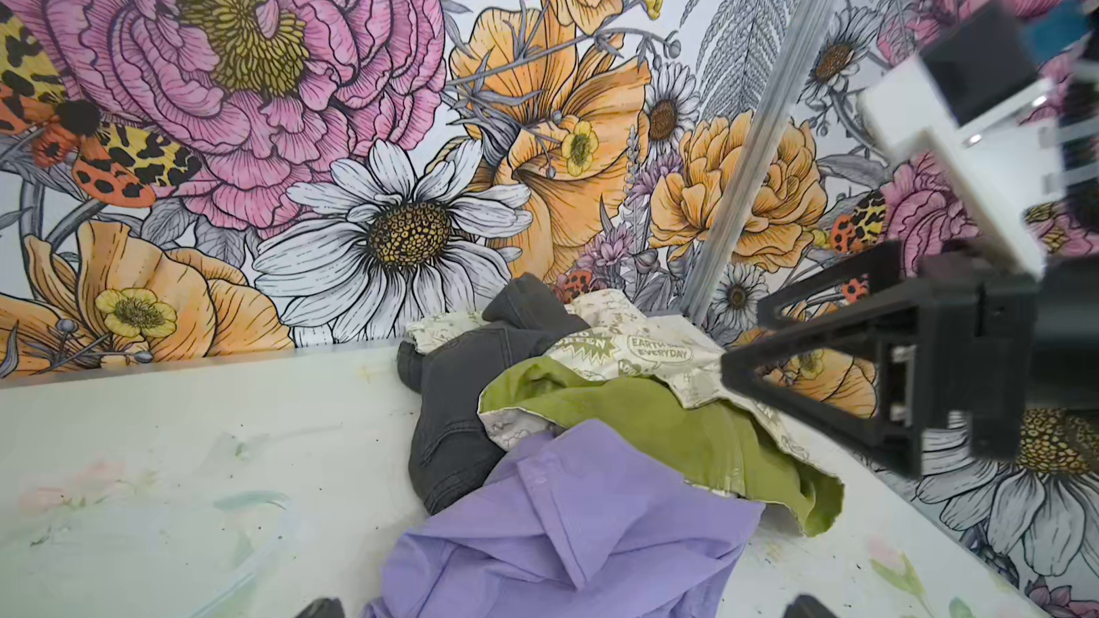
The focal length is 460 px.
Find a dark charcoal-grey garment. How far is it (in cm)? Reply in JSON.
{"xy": [453, 450], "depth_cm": 39.9}
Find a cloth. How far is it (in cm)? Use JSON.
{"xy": [575, 565], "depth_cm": 31.5}
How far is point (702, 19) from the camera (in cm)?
61.7
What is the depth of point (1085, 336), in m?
0.16
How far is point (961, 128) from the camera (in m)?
0.17
